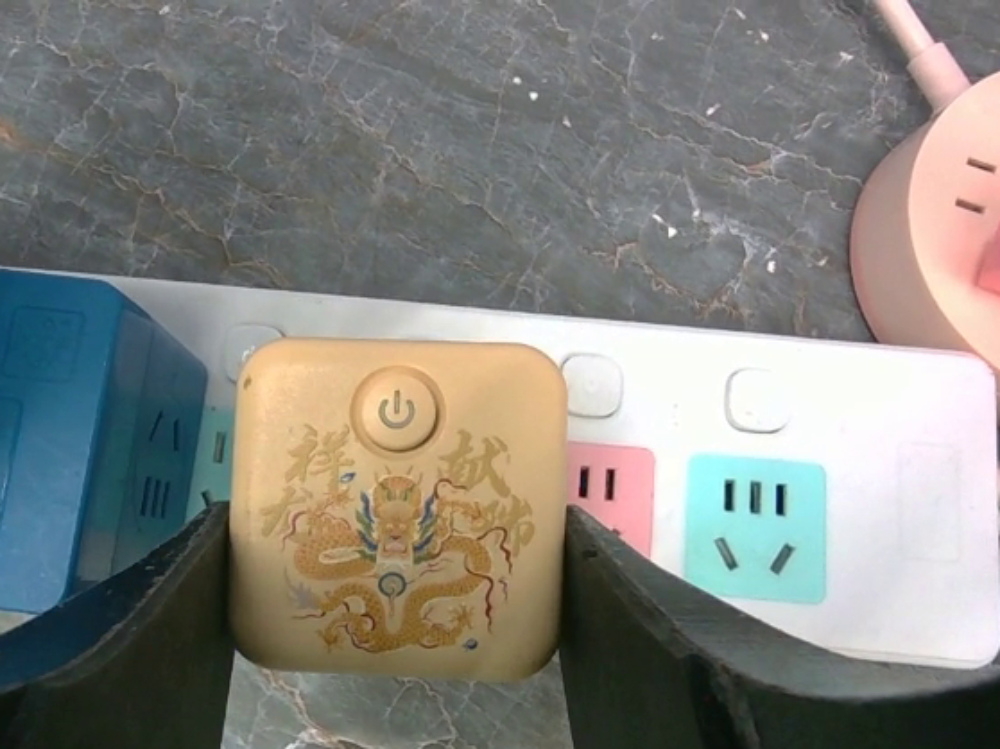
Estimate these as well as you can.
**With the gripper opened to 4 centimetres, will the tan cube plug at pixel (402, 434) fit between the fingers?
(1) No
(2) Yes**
1

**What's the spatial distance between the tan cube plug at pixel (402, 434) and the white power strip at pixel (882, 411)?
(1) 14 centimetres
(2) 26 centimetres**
1

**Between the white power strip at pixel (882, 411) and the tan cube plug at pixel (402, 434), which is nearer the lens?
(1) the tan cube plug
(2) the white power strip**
1

